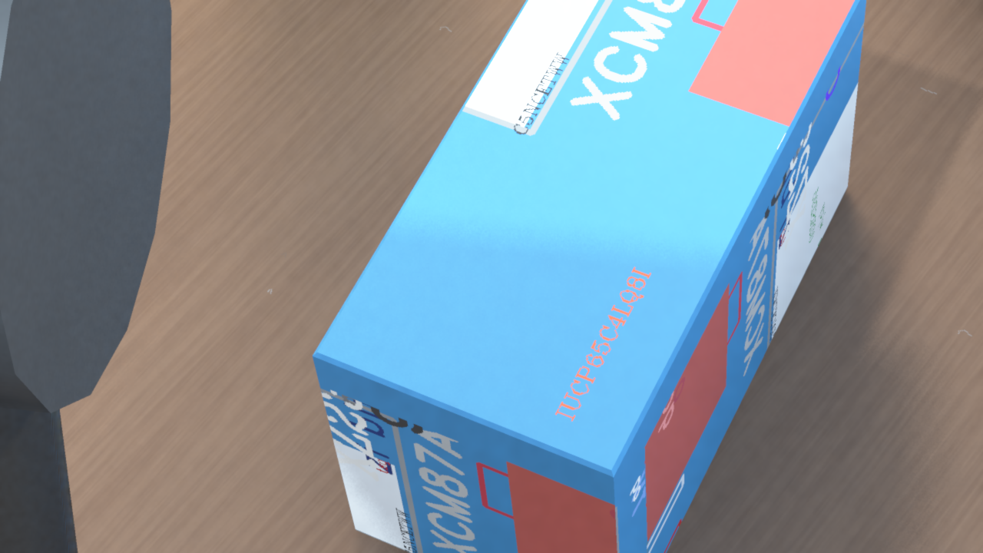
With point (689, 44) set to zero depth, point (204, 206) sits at 80 mm.
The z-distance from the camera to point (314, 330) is 573 mm.
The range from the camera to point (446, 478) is 498 mm.
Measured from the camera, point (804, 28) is 514 mm away.
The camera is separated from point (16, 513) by 319 mm.
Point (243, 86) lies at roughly 613 mm from the camera.
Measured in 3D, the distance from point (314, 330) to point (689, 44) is 119 mm.
